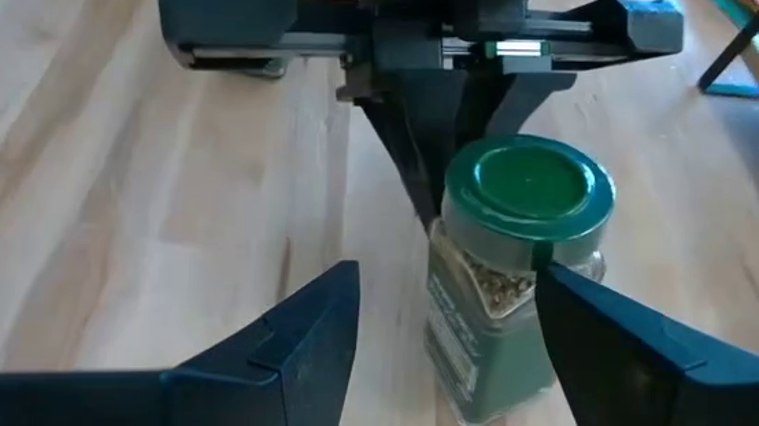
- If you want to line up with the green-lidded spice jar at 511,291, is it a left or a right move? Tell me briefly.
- Right!
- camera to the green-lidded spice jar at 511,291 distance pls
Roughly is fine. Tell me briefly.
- 12 centimeters or so.
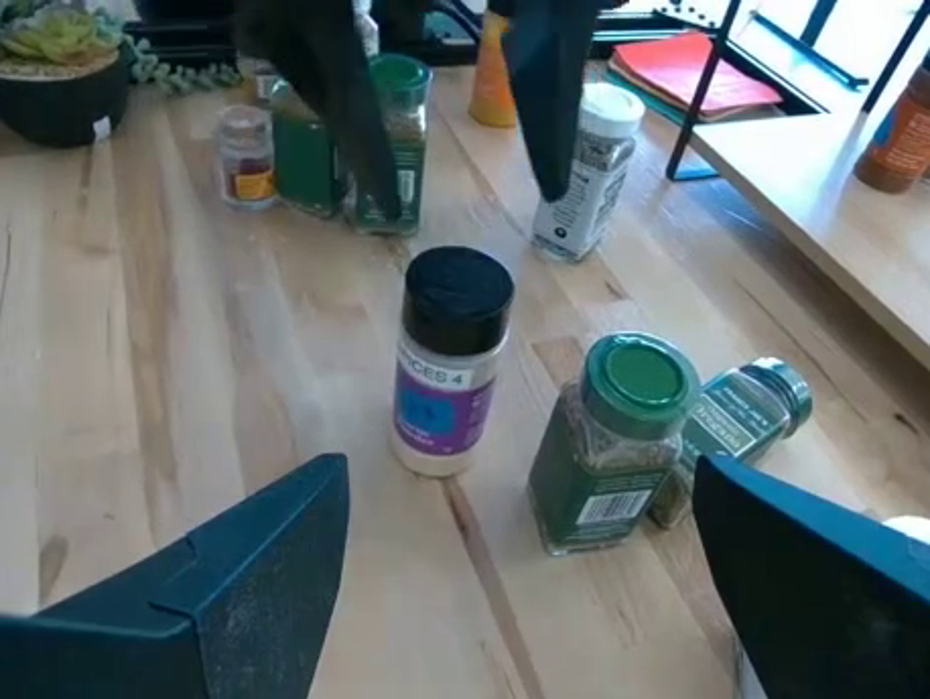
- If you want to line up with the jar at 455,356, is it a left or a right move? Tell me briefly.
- Left!
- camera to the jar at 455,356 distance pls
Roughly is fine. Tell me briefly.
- 26 centimeters or so.
